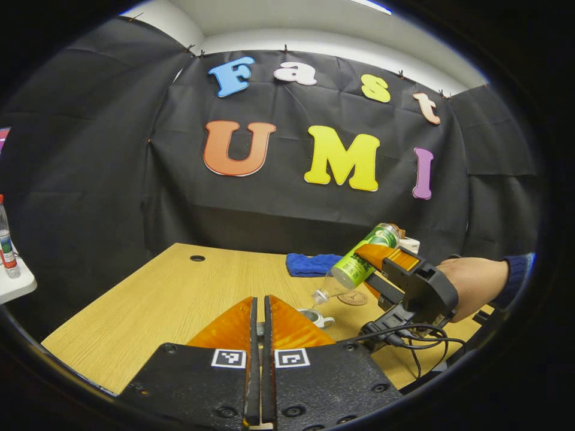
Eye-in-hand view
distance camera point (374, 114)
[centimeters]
Point (374, 114) sits about 82.8cm away.
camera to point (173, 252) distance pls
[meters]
0.603m or so.
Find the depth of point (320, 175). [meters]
About 0.795m.
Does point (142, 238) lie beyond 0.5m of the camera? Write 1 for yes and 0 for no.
1
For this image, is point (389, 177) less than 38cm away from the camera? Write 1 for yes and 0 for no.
0
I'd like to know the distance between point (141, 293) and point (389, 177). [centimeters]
About 104.2cm, straight-line.
